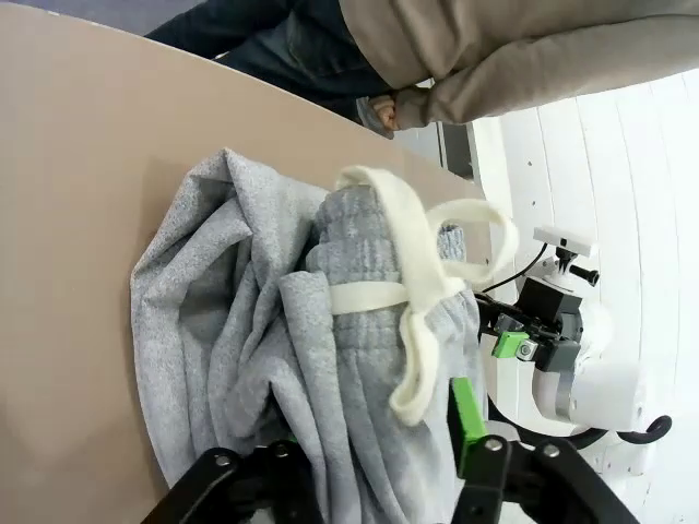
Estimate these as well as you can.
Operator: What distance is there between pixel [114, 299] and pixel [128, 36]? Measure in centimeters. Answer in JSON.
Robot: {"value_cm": 9.9}
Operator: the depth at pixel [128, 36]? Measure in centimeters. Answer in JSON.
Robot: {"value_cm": 11.5}
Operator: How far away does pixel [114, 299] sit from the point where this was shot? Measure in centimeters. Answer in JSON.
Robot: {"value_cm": 11.6}
